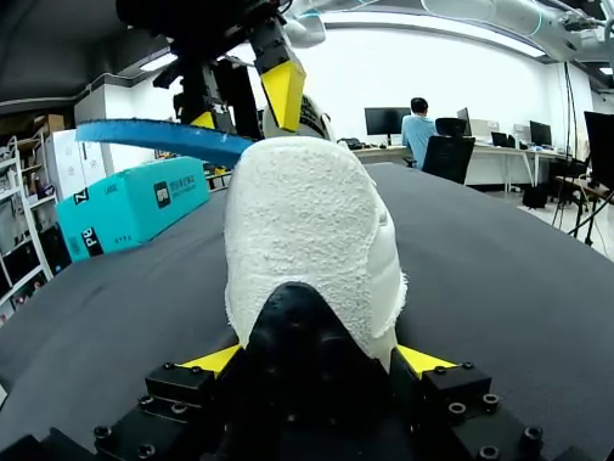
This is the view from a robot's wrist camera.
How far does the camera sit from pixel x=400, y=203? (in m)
Approximately 0.415 m
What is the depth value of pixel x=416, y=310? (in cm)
Approximately 16.1 cm
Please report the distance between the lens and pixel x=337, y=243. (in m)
Approximately 0.083 m
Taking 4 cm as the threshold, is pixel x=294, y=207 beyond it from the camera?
Yes
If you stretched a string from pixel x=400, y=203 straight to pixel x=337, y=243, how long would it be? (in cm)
Approximately 36.7 cm
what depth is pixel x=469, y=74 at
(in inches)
Approximately 104.3 in
